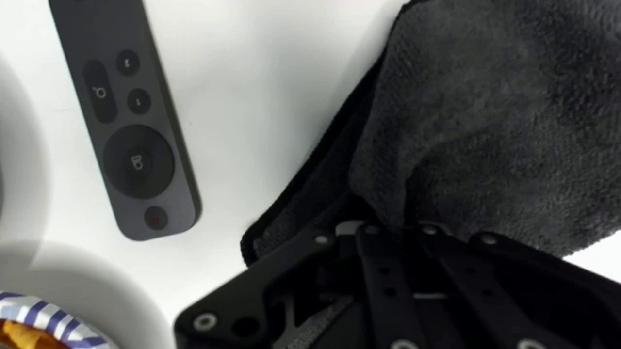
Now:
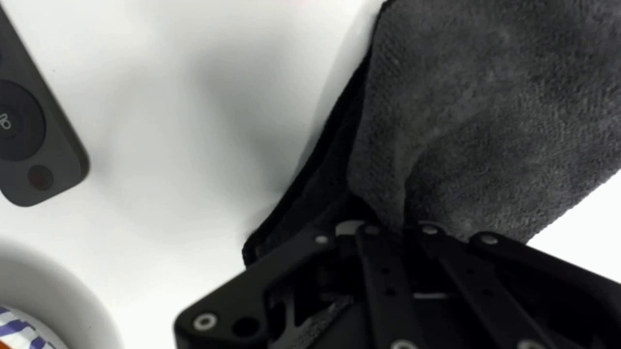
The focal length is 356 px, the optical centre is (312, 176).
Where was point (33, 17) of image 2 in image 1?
[184, 71]
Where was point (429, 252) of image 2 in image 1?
on the gripper
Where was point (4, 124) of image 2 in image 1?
[136, 164]
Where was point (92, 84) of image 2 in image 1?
[223, 140]
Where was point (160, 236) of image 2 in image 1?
hidden
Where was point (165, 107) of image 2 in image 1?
[286, 174]
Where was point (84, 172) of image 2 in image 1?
[196, 219]
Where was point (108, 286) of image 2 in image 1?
hidden
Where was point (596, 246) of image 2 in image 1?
out of view
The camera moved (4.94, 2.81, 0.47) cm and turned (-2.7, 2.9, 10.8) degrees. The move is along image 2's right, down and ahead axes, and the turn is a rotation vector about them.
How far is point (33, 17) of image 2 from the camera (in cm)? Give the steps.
In image 1: (184, 71)
Lens distortion: small
With the camera's turn undone = (184, 71) rotated by (2.7, -2.9, -10.8) degrees = (142, 79)
Shift in x = 142 - 33 = 109 px
Pixels from centre = 142 - 312 = -170 px
Depth = (focal length × move right - pixels from centre × move ahead) / shift = (356 × 4.94 - (-170) × 0.47) / 109 = (1758.64 - (-79.9)) / 109 = 1838.54 / 109 = 16.9 cm
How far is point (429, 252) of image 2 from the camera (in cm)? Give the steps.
In image 1: it moves with the camera, so can't triangulate
Depth ≈ 11.2 cm
